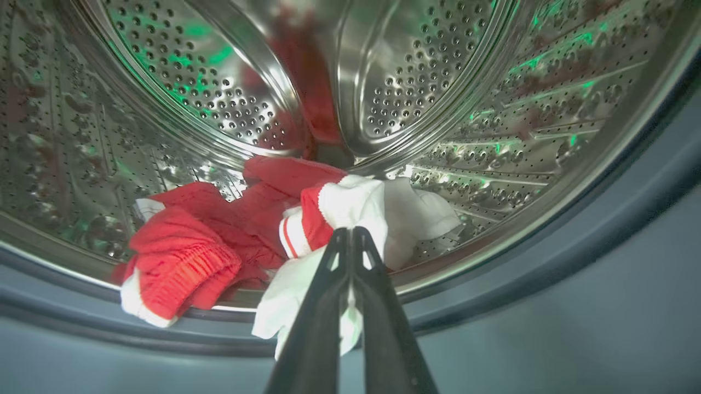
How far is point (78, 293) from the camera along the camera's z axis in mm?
148

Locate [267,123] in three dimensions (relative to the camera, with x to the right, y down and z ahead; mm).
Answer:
(-128, -136, 400)

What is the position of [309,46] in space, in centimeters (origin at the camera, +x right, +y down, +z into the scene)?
(-5.5, -21.4, 33.3)

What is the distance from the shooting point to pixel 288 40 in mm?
329

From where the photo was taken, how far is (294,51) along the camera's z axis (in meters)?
0.338

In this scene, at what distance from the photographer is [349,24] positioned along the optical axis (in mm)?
309

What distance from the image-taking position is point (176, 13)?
0.972 feet

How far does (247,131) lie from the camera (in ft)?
1.323

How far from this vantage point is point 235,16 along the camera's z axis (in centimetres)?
30.8

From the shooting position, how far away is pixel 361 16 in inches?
11.86

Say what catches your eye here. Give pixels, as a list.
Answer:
- clothes [208, 247]
- grey-blue rubber ring [540, 255]
- perforated steel drum [421, 71]
